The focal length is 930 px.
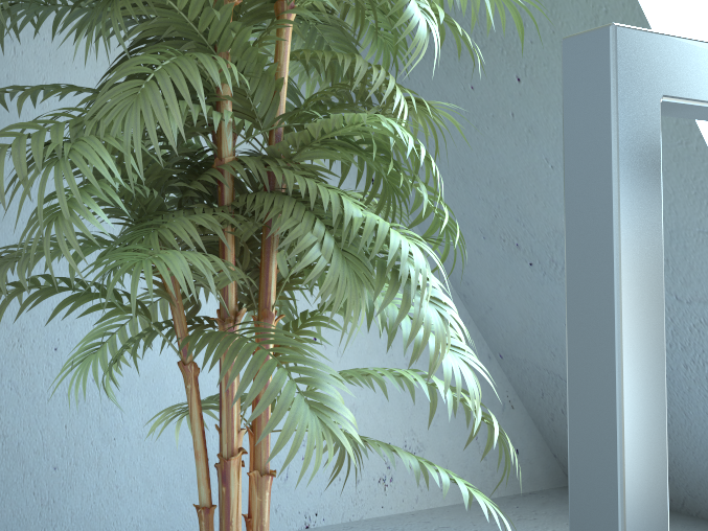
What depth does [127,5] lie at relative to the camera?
1.27 meters

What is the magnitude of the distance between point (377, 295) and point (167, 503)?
59.3 inches

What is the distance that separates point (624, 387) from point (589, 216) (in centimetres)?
7

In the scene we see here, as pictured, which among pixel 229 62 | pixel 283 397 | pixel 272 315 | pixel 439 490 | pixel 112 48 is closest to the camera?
pixel 283 397

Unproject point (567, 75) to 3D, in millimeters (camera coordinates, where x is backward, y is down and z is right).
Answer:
(-411, -83, 93)

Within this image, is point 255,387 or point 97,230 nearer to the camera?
point 255,387

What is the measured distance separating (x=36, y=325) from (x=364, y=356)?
1028mm

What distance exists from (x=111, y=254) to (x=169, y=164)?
0.25 m

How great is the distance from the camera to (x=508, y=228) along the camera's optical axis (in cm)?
270

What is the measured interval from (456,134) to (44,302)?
1.20 meters

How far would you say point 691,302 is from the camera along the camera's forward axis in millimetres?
2386

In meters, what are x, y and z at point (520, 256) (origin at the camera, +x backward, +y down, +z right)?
(-2.75, -0.03, 0.48)

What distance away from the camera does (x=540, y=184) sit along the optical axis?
8.17ft

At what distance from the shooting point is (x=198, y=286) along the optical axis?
164 cm

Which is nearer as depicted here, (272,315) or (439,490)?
(272,315)

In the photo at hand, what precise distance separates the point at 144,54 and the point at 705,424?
202 centimetres

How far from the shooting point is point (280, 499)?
273 centimetres

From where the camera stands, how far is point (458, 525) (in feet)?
9.32

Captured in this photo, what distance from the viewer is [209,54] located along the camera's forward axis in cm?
131

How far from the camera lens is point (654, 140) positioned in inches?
15.9

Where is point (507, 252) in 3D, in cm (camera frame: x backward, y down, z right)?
(-278, -4, 45)

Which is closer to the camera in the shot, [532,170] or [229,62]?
[229,62]

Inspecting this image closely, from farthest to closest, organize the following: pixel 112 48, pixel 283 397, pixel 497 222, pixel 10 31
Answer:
pixel 497 222 > pixel 112 48 > pixel 10 31 > pixel 283 397
